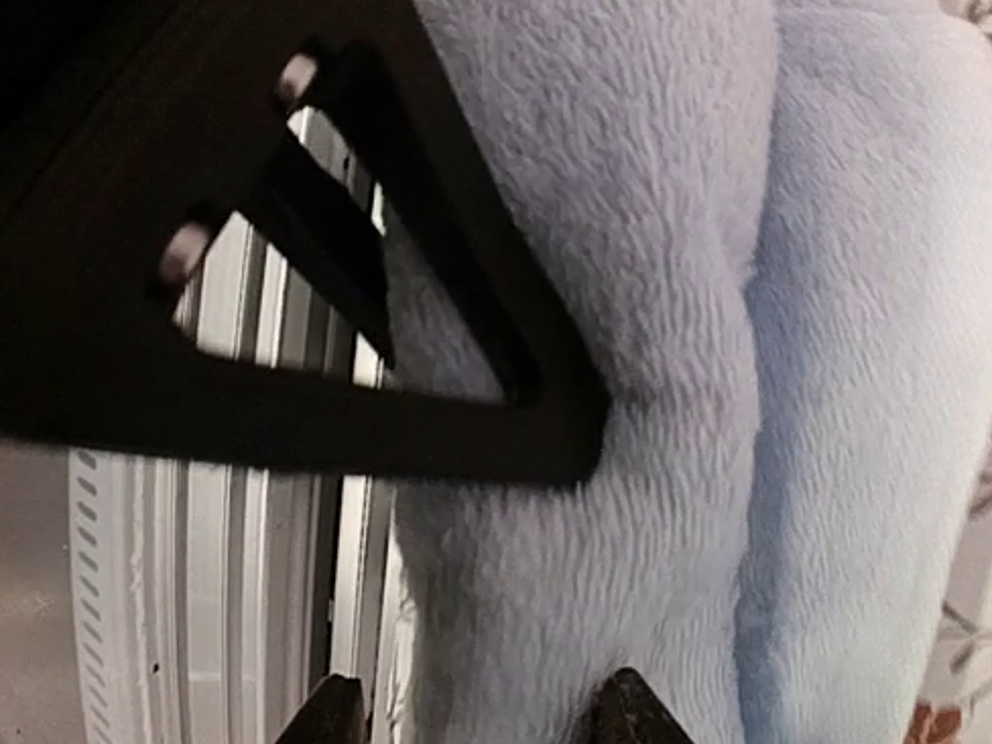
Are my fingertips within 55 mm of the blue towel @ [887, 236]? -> Nope
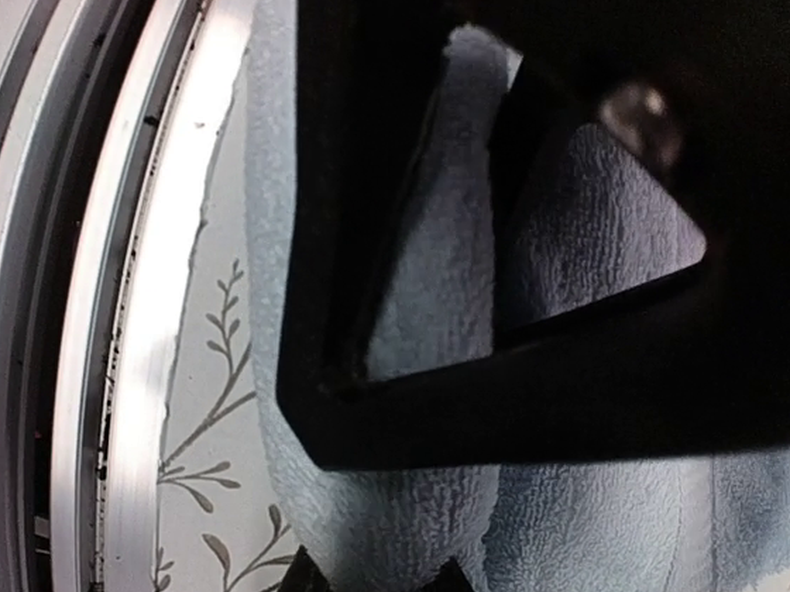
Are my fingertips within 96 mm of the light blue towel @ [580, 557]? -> Yep
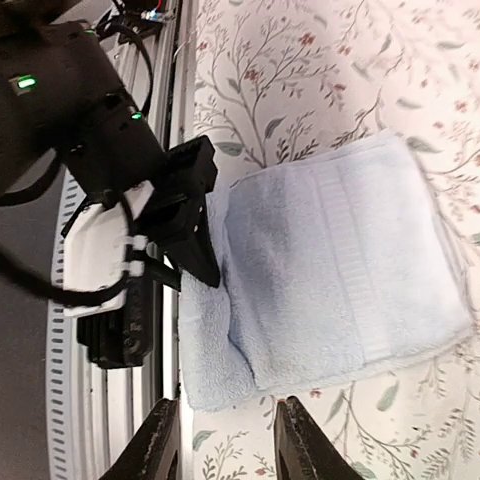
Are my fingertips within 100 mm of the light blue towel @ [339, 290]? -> Nope
